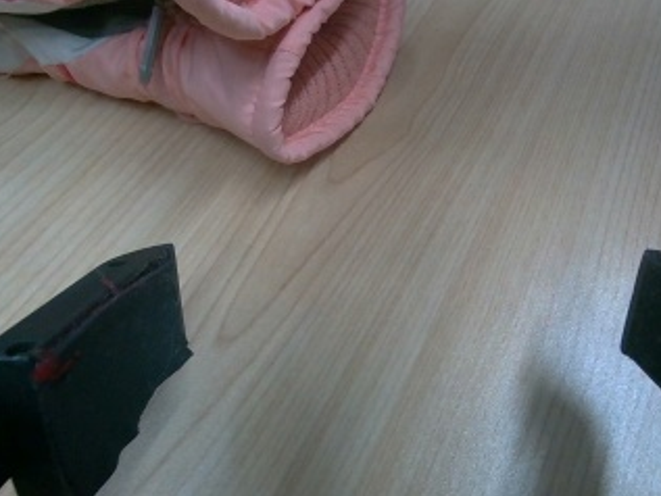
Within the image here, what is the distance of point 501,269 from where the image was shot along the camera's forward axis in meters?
0.124

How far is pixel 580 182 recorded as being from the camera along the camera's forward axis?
0.136 meters

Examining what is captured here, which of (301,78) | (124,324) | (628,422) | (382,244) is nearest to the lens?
(124,324)

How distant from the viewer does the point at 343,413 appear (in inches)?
4.26

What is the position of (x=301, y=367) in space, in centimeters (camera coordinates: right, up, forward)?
(-0.7, -3.0, 11.5)

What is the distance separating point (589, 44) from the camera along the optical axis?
0.170 metres

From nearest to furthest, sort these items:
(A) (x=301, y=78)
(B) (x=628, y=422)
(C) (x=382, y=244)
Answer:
(B) (x=628, y=422)
(C) (x=382, y=244)
(A) (x=301, y=78)

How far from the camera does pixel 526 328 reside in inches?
4.49

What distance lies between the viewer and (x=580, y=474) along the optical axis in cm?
9.5

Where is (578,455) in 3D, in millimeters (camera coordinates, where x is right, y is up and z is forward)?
(56, -47, 97)

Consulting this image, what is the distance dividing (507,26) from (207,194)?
0.139 m

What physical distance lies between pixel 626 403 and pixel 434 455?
0.047 metres

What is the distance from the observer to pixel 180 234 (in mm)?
142

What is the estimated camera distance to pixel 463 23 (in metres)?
0.185

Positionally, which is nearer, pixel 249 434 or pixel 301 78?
pixel 249 434

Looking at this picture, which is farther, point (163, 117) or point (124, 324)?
point (163, 117)

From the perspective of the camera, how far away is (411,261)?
0.128 meters

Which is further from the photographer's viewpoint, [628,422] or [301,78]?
[301,78]

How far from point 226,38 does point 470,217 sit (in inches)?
3.52

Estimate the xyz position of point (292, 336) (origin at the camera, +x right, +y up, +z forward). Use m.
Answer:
(-0.010, -0.023, 0.120)

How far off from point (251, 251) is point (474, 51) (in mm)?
119

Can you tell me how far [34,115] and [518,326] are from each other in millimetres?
188

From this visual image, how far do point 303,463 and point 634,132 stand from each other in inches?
5.74
